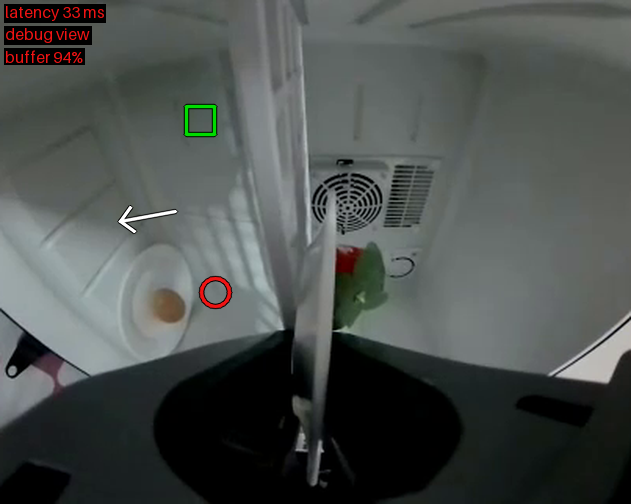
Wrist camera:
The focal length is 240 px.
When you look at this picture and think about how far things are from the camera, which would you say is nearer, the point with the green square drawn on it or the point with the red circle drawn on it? the point with the green square drawn on it
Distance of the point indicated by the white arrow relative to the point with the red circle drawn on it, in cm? 20.4 cm
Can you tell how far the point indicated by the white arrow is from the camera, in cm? 21.0 cm
